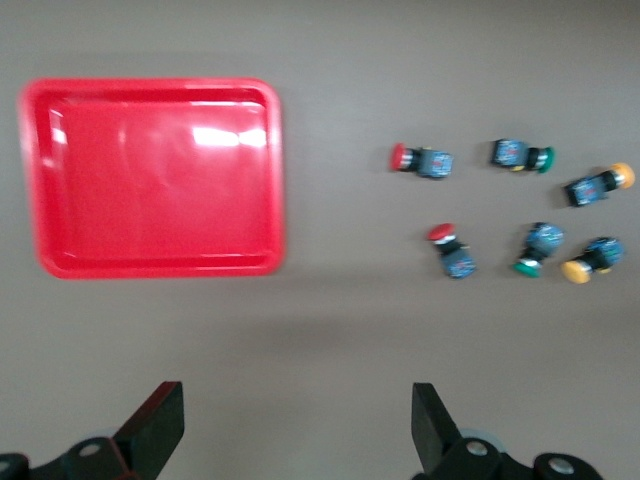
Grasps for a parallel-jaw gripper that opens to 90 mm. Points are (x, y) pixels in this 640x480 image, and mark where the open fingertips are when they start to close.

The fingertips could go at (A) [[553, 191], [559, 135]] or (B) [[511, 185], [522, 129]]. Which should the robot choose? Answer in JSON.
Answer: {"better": "B", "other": "misses"}

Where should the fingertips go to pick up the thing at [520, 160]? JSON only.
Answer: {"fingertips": [[513, 177], [522, 137]]}

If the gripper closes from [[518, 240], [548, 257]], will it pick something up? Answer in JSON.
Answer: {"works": true}

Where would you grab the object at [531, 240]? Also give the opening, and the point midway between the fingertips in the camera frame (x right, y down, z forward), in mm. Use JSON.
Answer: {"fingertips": [[521, 276], [544, 220]], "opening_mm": 90, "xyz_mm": [312, 6, 573]}

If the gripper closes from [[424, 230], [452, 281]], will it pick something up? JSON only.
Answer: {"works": true}

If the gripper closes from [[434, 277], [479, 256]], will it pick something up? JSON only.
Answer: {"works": true}

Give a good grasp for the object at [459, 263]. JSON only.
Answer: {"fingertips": [[432, 260], [466, 241]]}

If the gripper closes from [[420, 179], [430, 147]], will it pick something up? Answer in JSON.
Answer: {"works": true}

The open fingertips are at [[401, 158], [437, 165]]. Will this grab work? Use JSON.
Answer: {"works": false, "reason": "too_narrow"}

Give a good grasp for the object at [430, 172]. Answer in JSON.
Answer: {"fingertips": [[416, 181], [423, 143]]}

